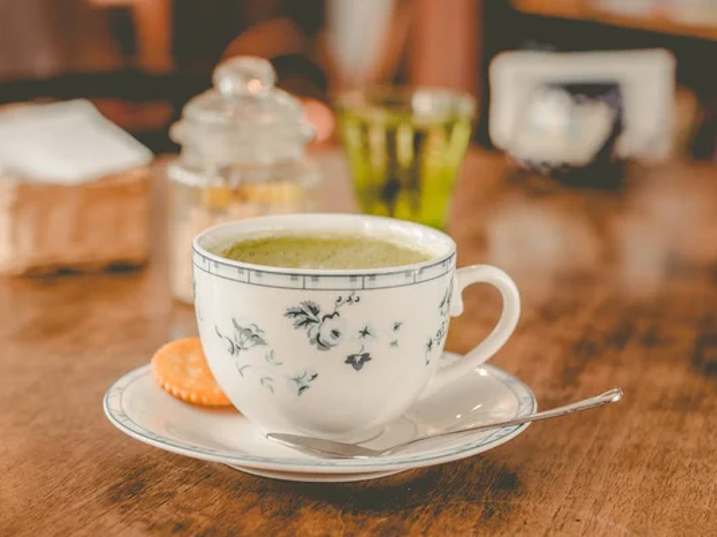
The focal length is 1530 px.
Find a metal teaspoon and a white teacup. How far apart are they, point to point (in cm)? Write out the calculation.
Metal teaspoon: pixel (369, 454), depth: about 53.1 cm
White teacup: pixel (335, 327), depth: about 52.0 cm
Difference in the image plane: about 4.6 cm
Depth difference = 53.1 - 52.0 = 1.1 cm
Total distance = sqrt(difference in the image plane^2 + depth difference^2) = sqrt(4.6^2 + 1.1^2) = 4.7 cm
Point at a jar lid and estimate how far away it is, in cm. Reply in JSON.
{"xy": [242, 106], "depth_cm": 73.7}
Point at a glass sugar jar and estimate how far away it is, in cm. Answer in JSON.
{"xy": [237, 159], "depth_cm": 73.1}
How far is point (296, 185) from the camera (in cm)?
74.0
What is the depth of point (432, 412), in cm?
57.5
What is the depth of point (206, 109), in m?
0.735
